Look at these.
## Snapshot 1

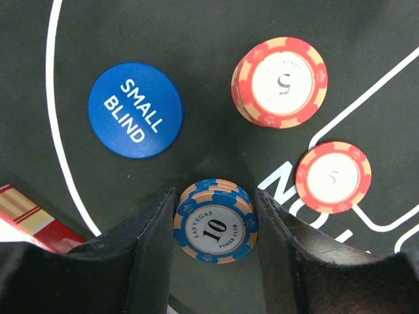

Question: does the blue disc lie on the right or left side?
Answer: left

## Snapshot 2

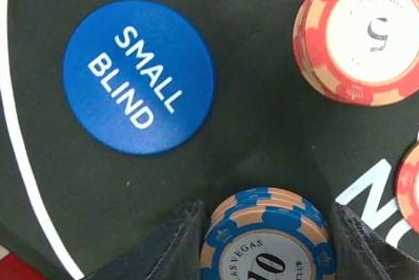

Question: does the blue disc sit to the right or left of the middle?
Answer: left

